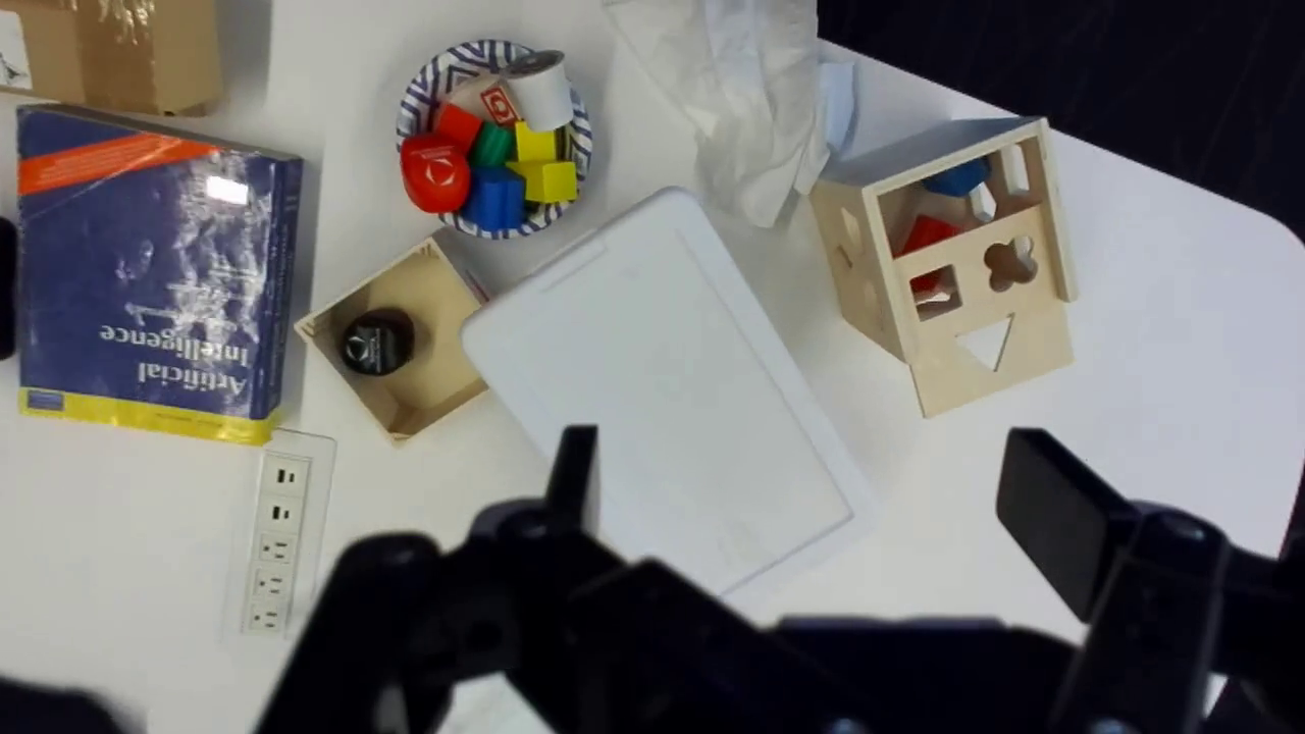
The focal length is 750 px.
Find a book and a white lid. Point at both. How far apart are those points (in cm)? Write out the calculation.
Book: pixel (144, 275), depth ≈ 58.4 cm
White lid: pixel (663, 387), depth ≈ 57.3 cm
Offset across the image ≈ 41.4 cm
Depth offset = 58.4 - 57.3 = 1.1 cm
Straight-line distance = √(offset across the image² + depth offset²) = √(41.4² + 1.1²) = 41.4 cm
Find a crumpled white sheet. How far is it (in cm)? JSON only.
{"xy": [749, 102], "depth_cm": 61.2}
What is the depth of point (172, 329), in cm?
59.8
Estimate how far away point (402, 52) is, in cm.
59.6
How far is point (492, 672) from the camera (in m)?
0.117
